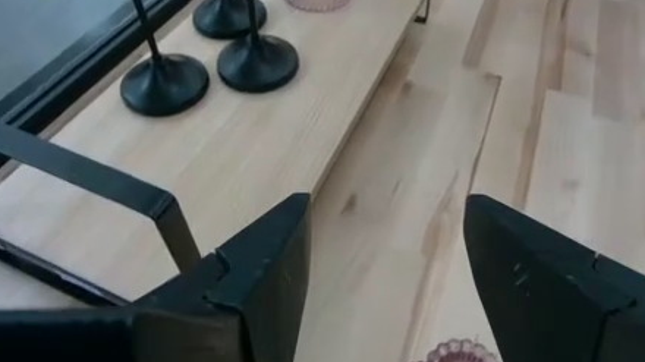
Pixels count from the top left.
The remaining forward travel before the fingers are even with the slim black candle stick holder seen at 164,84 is twenty-seven centimetres.
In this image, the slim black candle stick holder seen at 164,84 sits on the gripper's left.
